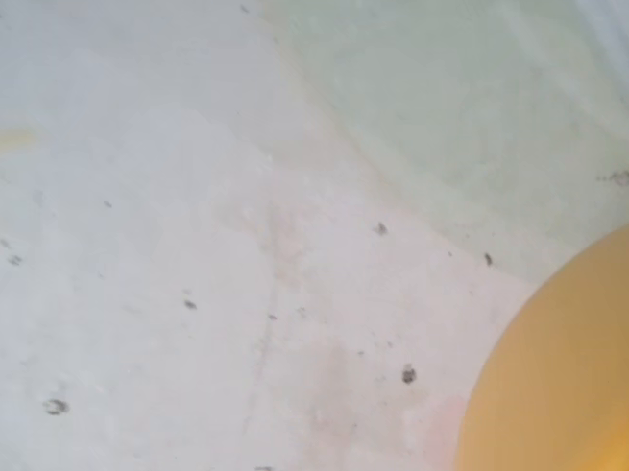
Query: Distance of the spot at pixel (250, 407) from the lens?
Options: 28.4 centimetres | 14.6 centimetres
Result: 14.6 centimetres
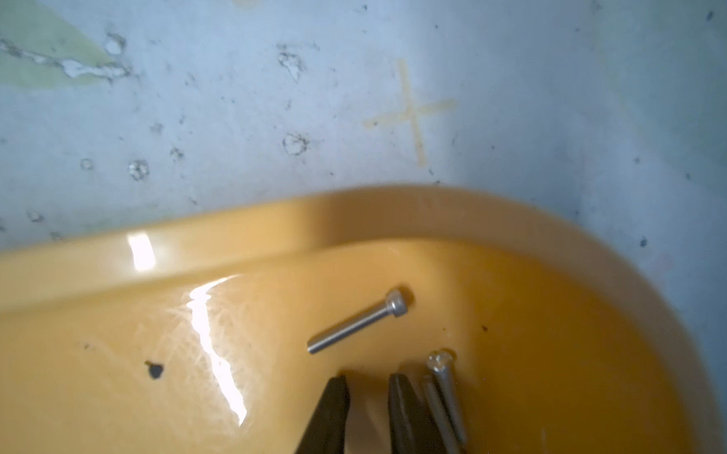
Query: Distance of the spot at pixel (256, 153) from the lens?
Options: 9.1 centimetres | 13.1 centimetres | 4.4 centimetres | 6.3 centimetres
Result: 9.1 centimetres
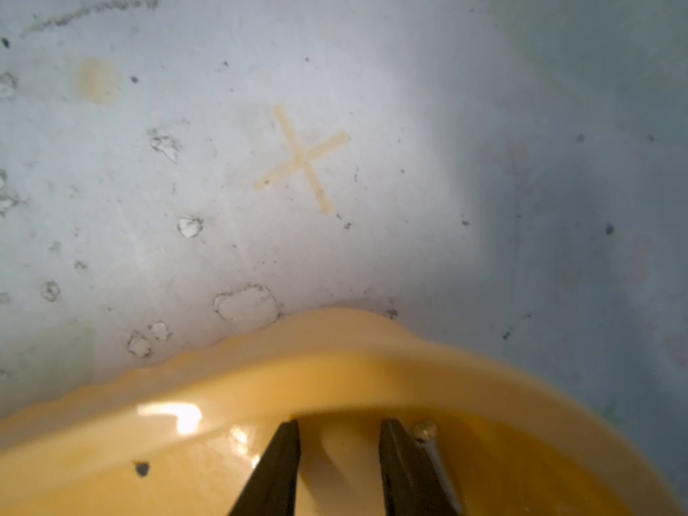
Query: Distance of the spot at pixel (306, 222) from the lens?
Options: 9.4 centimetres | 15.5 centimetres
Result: 9.4 centimetres
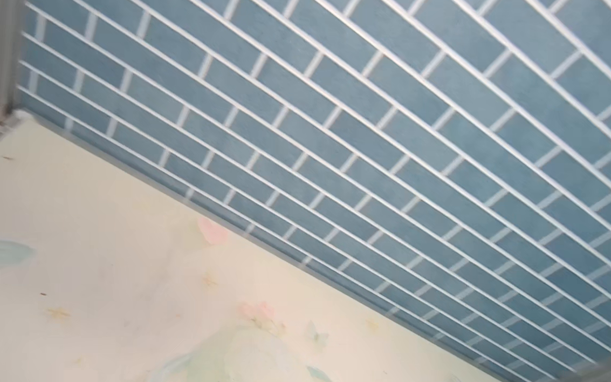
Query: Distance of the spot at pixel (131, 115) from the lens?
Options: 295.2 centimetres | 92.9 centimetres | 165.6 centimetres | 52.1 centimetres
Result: 52.1 centimetres
